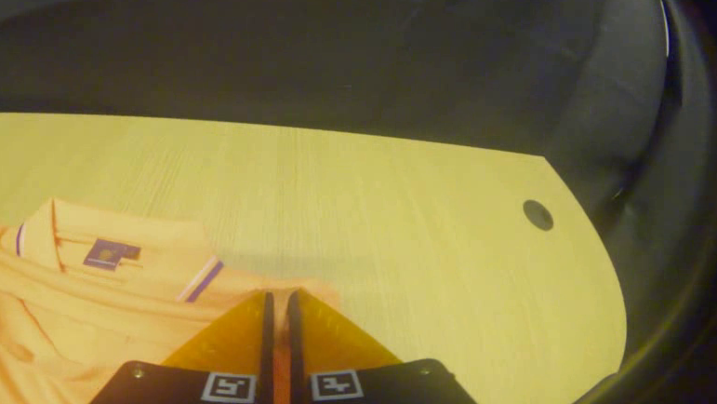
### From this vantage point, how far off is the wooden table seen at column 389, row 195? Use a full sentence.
The wooden table seen at column 389, row 195 lies at roughly 29.2cm from the camera.

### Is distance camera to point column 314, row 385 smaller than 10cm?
yep

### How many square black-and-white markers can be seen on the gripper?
There are two square markers on the gripper.

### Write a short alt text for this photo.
A gripper with orange-yellow fingers reaches over an orange collared shirt lying on a light wooden table.

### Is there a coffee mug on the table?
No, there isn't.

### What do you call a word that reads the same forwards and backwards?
A palindrome.

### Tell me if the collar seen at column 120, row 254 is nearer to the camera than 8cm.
nope

